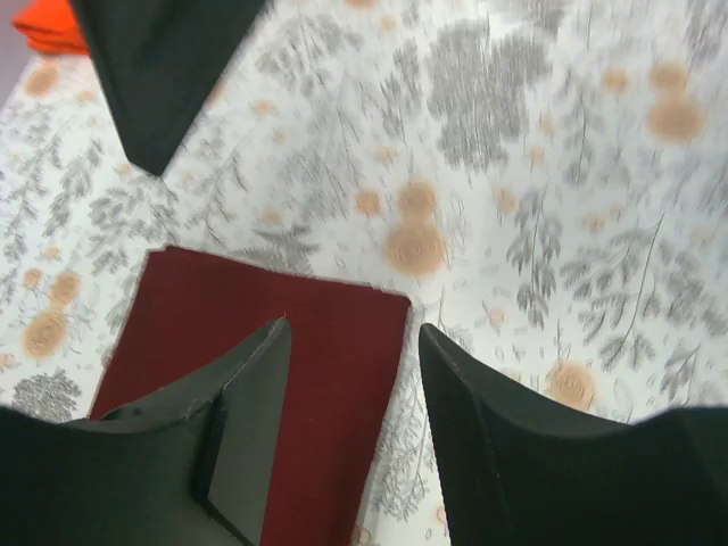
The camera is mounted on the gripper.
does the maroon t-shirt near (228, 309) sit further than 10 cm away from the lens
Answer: Yes
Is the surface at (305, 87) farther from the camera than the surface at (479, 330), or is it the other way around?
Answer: The surface at (305, 87)
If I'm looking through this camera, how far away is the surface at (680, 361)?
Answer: Roughly 27.8 cm
